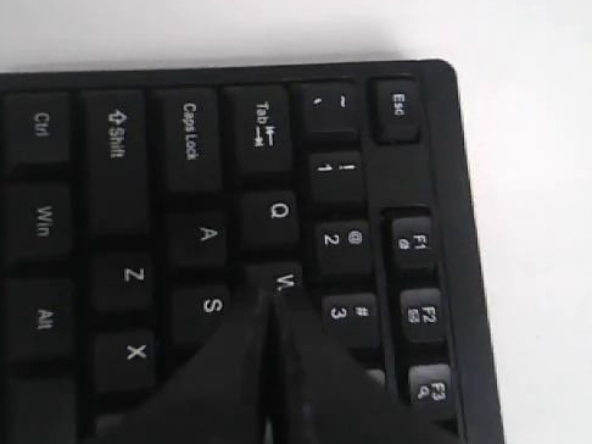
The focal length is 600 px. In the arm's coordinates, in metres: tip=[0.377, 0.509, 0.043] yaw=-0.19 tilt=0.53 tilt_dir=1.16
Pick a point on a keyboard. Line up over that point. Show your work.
Keyboard: pixel (112, 200)
Going straight down, the gripper lands at: (240, 341)
Offset right in the image ≈ -0.035 m
Offset up in the image ≈ 0.036 m
Image right, in the arm's axes = (cos(yaw), sin(yaw)) = (cos(-0.19), sin(-0.19)) = (0.982, -0.189)
Image up, in the arm's axes = (-sin(yaw), cos(yaw)) = (0.189, 0.982)
Move = offset right * image right + offset up * image up = -0.035 * (0.982, -0.189) + 0.036 * (0.189, 0.982) = (-0.028, 0.042) m
Goal = tip + move = (0.377, 0.509) + (-0.028, 0.042) = (0.349, 0.551) m
Distance to move = sqrt((-0.028)^2 + 0.042^2) = 0.050 m
Already lined up (within 0.02 m)? 0.050 >= 0.02, so no
